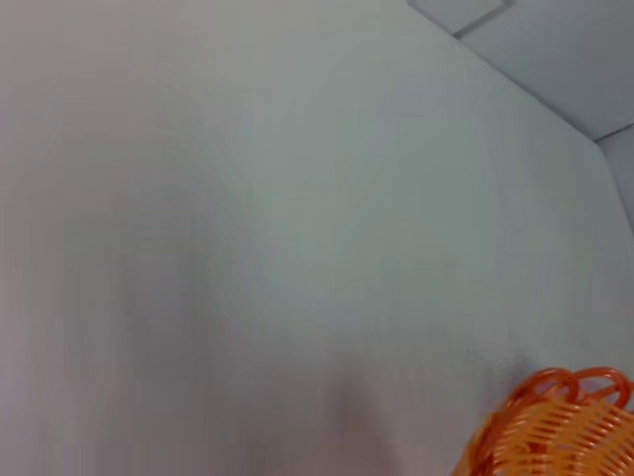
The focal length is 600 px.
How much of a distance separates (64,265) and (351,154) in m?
0.19

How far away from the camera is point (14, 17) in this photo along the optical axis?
0.21 metres

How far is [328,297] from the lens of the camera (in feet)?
0.90

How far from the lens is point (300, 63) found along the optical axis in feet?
1.08

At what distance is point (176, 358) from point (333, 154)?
0.513 feet

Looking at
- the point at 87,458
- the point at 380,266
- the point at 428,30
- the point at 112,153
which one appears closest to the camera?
the point at 87,458

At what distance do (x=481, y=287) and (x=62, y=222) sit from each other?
0.28 meters

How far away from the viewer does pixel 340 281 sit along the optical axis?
0.940 feet

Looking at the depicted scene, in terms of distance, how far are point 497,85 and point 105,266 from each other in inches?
18.45

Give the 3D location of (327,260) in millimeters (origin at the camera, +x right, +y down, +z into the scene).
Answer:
(8, 9, 284)

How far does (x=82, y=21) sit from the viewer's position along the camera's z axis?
0.747ft

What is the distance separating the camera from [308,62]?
336mm

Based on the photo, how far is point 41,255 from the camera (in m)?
0.18

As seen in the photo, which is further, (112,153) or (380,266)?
(380,266)

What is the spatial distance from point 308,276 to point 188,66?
0.10 m

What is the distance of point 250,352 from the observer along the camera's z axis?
0.23 m

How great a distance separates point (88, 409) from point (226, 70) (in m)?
0.17

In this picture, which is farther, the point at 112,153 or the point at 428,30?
the point at 428,30

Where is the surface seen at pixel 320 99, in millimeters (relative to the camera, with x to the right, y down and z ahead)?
(6, -77, 331)

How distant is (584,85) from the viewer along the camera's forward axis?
0.62m

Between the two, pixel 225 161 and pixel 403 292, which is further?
pixel 403 292

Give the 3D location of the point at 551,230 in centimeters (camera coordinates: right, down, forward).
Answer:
(21.4, -0.9, 54.0)

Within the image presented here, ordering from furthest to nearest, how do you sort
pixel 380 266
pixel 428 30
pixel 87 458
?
pixel 428 30 → pixel 380 266 → pixel 87 458
